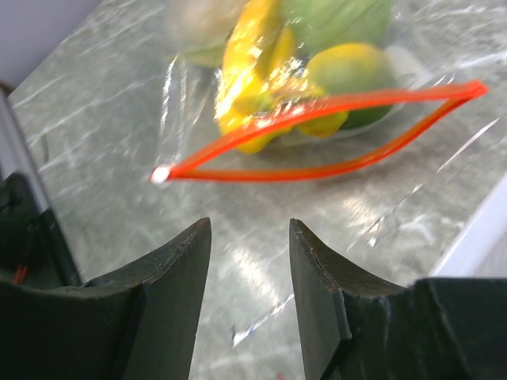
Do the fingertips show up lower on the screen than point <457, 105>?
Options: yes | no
yes

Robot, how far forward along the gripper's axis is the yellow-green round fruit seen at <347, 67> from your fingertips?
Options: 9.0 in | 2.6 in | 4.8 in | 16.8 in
4.8 in

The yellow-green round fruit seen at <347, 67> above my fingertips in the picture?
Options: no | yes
yes

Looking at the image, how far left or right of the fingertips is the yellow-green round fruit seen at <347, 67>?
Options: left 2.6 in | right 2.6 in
right 2.6 in

